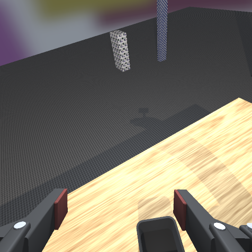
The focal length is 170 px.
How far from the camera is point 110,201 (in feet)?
1.535

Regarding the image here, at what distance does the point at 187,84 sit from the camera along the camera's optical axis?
2069 millimetres

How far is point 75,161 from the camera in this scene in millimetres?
1439

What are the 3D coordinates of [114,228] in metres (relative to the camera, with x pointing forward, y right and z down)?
(0.417, -0.028, 0.250)

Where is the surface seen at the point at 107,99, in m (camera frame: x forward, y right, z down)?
(2.062, -0.225, -0.312)

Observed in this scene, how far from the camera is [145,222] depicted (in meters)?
0.357

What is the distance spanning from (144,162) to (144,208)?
0.460 feet

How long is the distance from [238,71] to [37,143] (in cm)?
242.7

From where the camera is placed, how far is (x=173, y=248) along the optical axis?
0.371m

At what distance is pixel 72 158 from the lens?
146.8cm

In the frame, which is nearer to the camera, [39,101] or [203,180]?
[203,180]

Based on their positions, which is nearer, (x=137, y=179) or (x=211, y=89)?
(x=137, y=179)

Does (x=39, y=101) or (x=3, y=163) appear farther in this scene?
(x=39, y=101)

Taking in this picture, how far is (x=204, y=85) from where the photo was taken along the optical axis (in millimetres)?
2004

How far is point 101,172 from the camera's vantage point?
4.356 ft

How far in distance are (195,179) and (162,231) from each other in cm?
16.8

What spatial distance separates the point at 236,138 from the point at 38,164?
1.465 m
